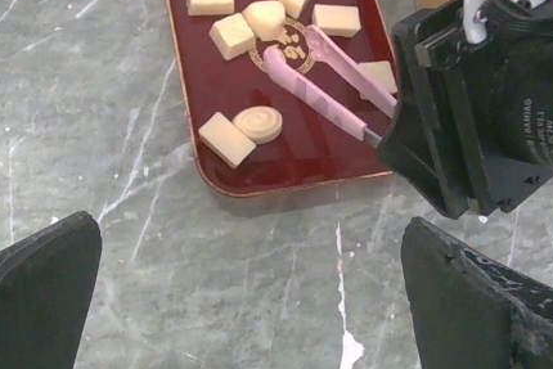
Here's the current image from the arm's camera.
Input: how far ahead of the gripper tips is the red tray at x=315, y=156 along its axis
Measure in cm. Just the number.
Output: 17.9
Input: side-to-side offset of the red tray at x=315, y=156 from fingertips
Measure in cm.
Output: right: 3.7
